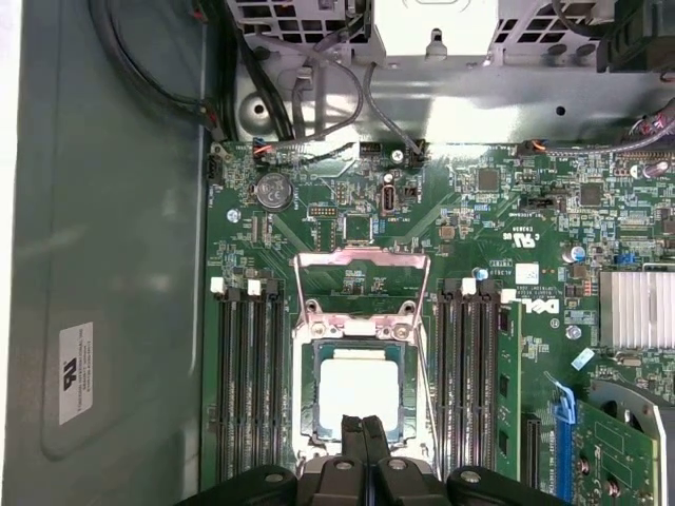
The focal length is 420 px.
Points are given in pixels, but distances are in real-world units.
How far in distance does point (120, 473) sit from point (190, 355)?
75 millimetres

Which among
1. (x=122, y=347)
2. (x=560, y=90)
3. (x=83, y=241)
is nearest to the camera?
(x=83, y=241)

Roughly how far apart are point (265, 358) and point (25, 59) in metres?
0.175

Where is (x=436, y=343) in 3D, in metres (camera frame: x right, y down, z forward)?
(0.055, 0.048, 0.235)

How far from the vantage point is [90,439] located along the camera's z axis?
144 millimetres

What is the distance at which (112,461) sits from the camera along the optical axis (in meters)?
0.158

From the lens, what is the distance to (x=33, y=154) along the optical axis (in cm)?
11.6

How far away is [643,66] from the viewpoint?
0.188 m

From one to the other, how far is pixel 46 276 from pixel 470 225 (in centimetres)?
20.1

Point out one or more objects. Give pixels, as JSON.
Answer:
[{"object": "cpu cover", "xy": [362, 257]}]

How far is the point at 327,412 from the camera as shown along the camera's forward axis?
22.9cm

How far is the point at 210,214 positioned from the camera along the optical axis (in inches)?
9.68

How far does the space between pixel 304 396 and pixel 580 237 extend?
0.182 meters

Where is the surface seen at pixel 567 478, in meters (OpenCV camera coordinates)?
(0.125, 0.119, 0.223)

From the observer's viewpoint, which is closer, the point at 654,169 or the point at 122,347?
the point at 122,347

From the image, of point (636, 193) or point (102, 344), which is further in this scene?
point (636, 193)

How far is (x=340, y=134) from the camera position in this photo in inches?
10.11

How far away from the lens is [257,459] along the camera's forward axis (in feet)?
0.776
